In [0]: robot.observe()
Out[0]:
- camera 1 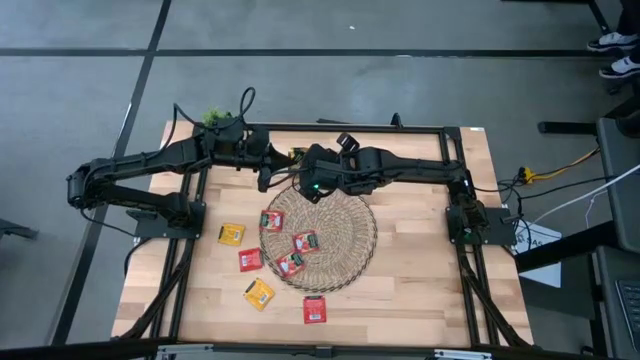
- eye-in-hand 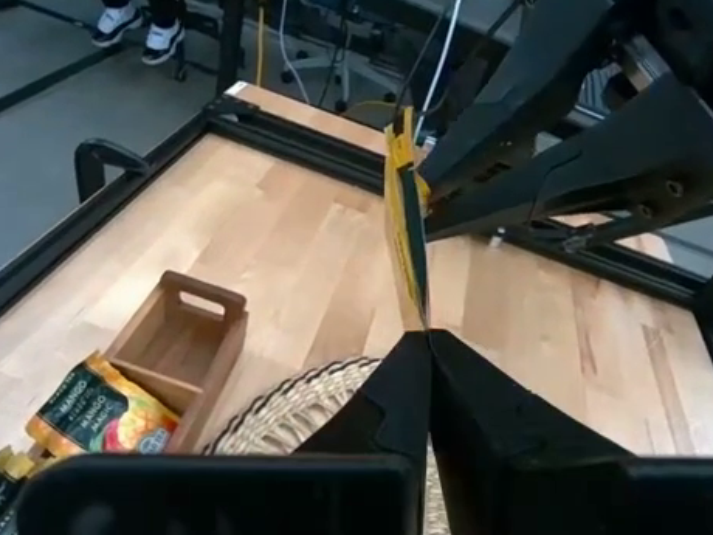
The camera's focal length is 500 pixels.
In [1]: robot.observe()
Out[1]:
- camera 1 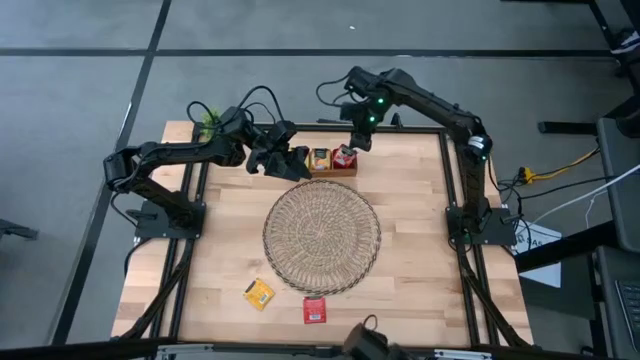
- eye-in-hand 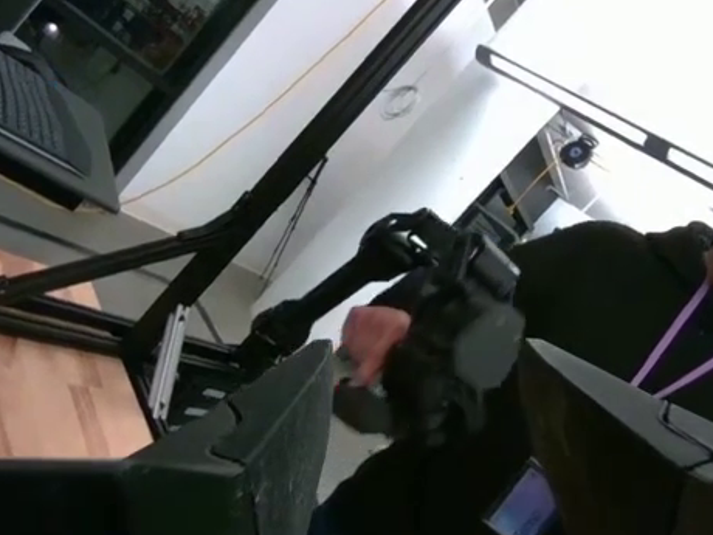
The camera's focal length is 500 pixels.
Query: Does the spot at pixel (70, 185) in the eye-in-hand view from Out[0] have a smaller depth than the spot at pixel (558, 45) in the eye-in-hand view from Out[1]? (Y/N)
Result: Y
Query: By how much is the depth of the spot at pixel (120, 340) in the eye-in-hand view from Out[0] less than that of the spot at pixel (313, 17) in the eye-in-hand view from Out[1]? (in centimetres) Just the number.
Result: 255.2
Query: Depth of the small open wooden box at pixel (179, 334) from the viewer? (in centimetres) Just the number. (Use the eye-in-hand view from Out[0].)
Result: 42.4
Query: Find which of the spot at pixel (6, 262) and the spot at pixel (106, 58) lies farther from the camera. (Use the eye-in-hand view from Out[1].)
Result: spot at pixel (106, 58)
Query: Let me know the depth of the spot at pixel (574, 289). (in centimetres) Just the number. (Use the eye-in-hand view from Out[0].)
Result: 63.6
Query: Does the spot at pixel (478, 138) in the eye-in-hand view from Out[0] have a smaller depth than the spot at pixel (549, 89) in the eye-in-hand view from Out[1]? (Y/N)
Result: Y
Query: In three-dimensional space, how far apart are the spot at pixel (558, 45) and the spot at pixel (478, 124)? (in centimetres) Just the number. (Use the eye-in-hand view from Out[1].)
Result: 62.2
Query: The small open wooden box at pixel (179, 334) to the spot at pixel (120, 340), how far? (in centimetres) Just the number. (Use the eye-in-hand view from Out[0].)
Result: 6.4
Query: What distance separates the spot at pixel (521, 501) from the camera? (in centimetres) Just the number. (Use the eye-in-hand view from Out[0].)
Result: 5.0
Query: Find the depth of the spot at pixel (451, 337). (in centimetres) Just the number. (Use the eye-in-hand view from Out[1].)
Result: 34.4
